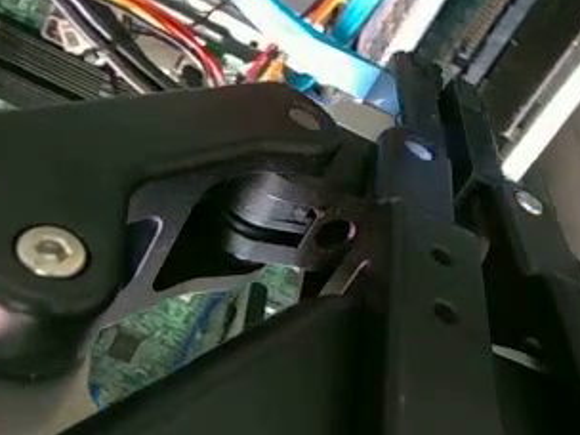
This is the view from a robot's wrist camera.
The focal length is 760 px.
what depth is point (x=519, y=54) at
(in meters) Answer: 0.166
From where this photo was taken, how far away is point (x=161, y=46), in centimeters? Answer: 30.6
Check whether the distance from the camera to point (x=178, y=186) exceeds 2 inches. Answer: yes
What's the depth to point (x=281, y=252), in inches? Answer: 4.5
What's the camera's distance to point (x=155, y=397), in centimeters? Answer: 7.1
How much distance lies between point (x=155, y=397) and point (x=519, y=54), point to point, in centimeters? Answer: 12.6
